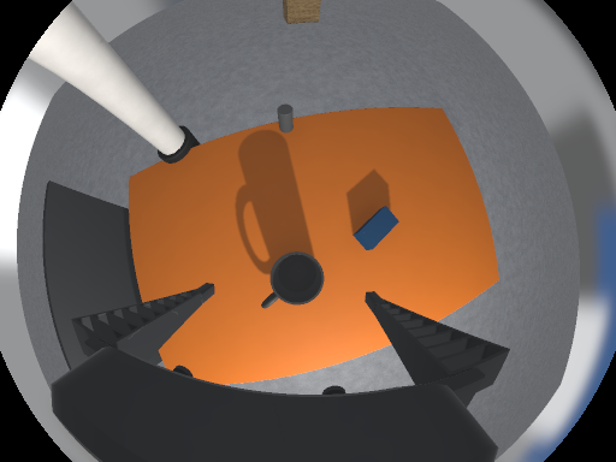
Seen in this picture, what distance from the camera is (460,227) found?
0.382 metres

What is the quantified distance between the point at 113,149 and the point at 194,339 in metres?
1.661

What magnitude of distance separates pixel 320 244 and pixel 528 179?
2.418 metres

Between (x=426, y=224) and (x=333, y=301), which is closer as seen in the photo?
(x=333, y=301)

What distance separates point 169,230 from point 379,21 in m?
2.728

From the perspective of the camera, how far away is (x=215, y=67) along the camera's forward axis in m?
1.101

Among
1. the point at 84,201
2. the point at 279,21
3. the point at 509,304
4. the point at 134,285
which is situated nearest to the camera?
the point at 84,201

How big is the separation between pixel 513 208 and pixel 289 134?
74.16 inches

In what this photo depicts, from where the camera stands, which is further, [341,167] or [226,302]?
[341,167]

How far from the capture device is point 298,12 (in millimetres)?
1094

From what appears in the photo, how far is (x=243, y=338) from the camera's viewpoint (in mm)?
332

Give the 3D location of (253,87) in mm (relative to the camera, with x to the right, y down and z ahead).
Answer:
(-358, -939, 1082)

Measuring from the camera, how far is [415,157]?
396 millimetres

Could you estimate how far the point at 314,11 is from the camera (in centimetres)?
110.1

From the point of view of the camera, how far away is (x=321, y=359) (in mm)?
334

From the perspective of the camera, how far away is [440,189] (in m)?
0.390

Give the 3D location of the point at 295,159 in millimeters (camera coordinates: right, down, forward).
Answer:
(-24, -138, 379)
